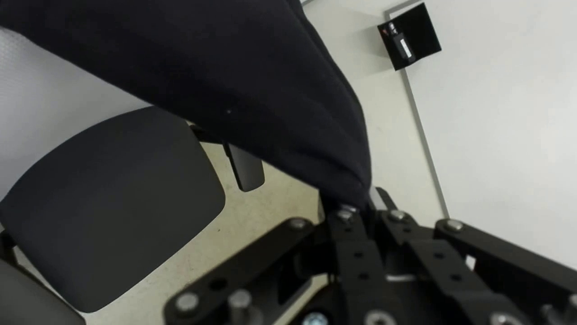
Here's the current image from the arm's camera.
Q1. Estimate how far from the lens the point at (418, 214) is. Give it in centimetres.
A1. 179

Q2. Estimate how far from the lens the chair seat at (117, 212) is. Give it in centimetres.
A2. 83

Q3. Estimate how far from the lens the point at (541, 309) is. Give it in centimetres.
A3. 10

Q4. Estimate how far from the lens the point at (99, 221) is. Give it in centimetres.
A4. 80

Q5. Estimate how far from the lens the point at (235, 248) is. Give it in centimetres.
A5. 183

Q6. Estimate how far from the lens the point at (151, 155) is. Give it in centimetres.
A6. 87

